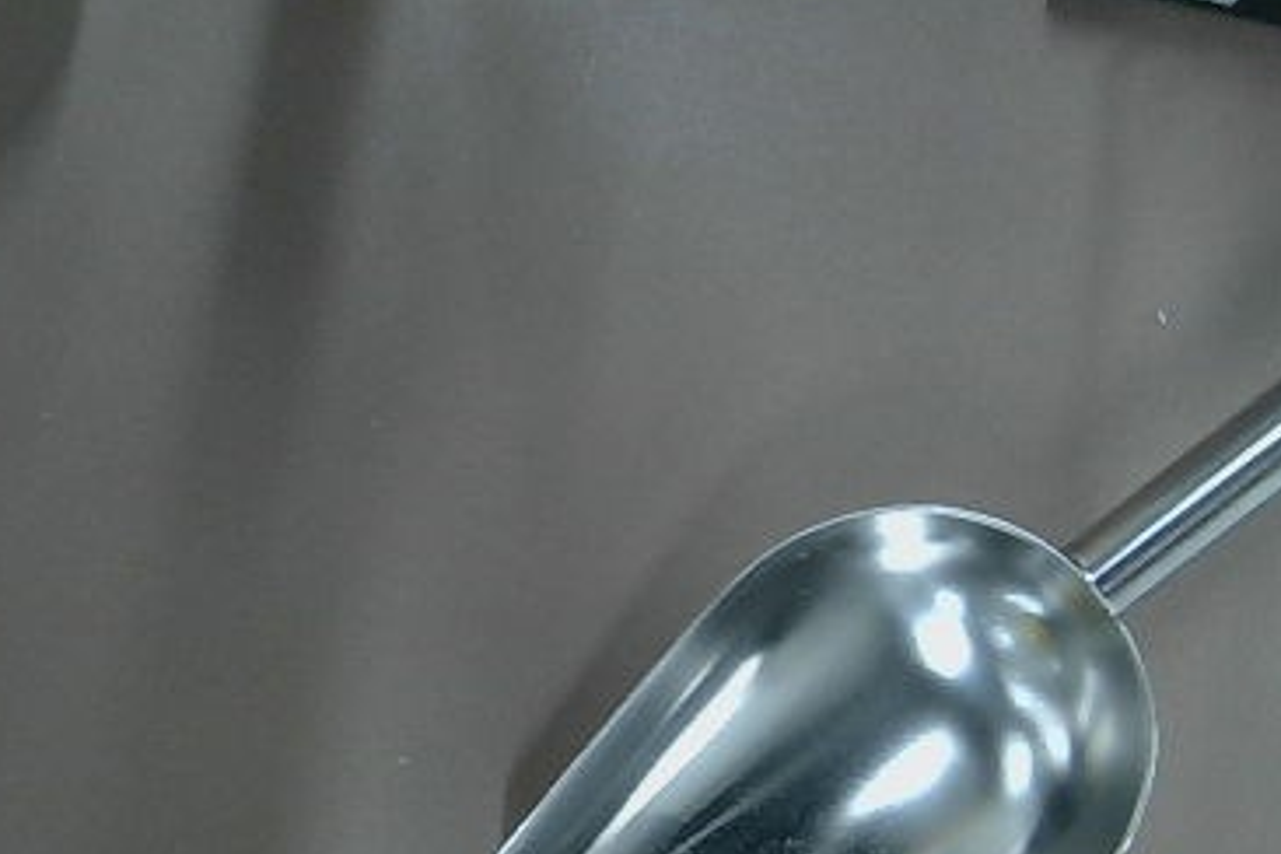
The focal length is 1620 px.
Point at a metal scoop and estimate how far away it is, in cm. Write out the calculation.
Pixel: (880, 768)
Endpoints: (877, 511), (1149, 783)
Apparent span = sqrt((1149 - 877)^2 + (783 - 511)^2) = 385 px
Real span ≈ 7.8 cm
Distance from the camera = focal length * real span / apparent span = 1620 * 7.8 / 385 = 32.8 cm
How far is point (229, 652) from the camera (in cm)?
36.9
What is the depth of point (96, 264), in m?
0.370
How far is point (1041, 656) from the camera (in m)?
0.338
